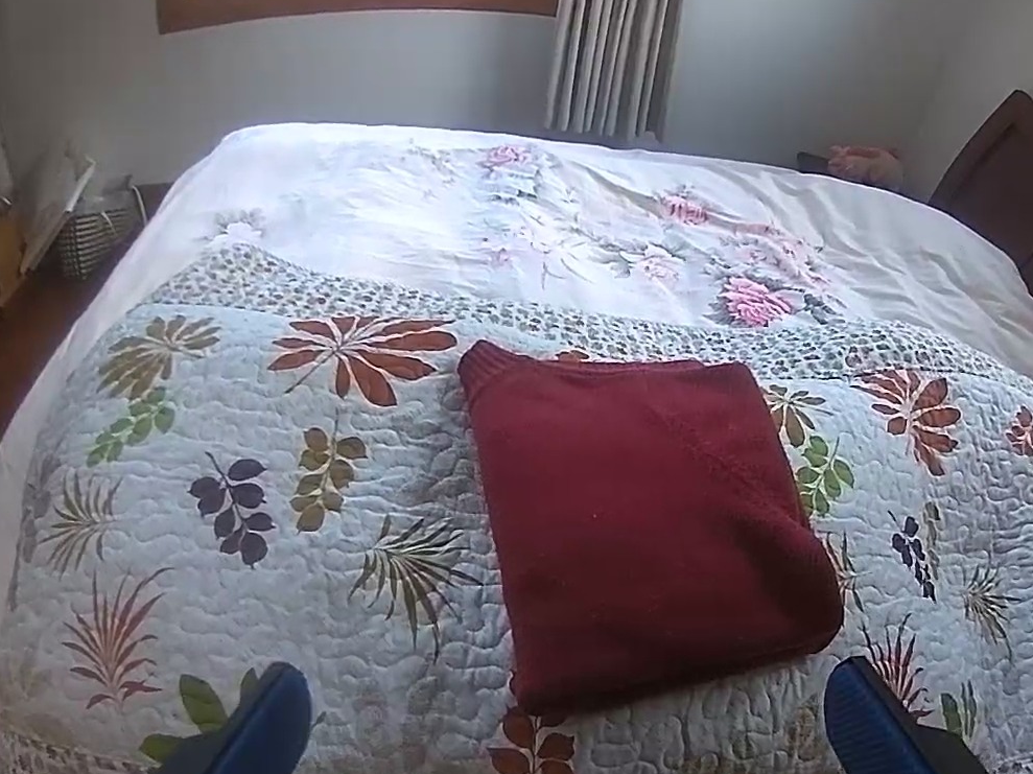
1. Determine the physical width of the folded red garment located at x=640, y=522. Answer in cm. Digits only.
22.6
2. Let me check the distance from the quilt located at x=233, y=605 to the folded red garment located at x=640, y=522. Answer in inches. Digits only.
11.8
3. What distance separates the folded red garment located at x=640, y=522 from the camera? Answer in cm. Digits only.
43.3
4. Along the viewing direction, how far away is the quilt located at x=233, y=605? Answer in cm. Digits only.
41.9
